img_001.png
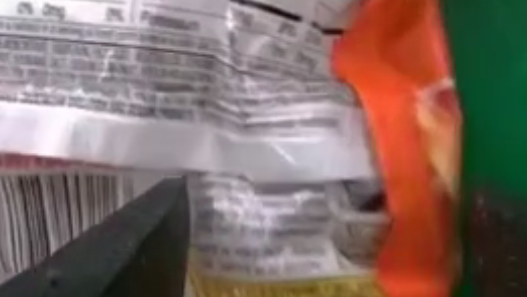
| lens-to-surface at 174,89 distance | 10.4 centimeters |
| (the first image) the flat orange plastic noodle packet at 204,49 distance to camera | 10.2 centimeters |
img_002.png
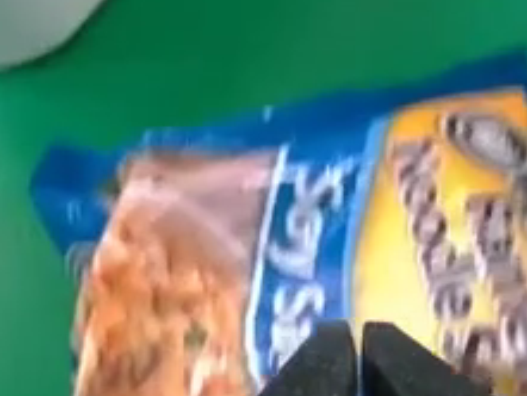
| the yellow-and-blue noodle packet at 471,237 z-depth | 12.8 centimeters |
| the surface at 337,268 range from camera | 13.1 centimeters |
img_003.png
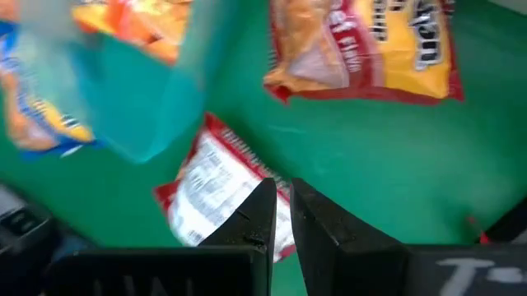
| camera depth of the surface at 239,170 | 20.0 centimeters |
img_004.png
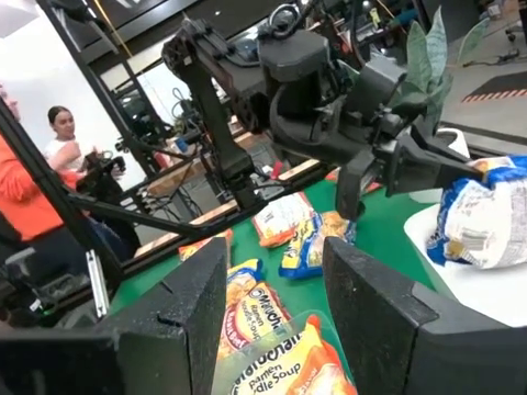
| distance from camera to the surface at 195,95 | 64.2 centimeters |
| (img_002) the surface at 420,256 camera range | 12.8 centimeters |
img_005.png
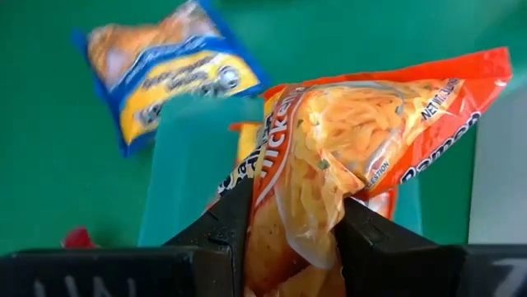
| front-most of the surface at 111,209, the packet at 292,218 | the packet at 292,218 |
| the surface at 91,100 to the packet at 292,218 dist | 26.1 centimeters |
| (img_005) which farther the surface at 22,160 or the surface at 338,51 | the surface at 338,51 |
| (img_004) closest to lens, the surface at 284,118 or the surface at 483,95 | the surface at 284,118 |
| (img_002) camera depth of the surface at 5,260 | 19.6 centimeters |
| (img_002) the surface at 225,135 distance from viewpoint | 16.6 centimeters |
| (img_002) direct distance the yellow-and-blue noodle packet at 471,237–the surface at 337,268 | 2.3 centimeters |
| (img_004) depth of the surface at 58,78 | 234.4 centimeters |
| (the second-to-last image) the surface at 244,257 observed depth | 64.9 centimeters |
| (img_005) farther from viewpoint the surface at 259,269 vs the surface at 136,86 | the surface at 136,86 |
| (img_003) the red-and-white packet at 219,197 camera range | 19.9 centimeters |
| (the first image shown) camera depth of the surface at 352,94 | 10.4 centimeters |
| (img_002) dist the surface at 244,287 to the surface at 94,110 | 10.5 centimeters |
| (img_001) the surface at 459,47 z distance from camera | 11.7 centimeters |
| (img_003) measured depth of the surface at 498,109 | 15.9 centimeters |
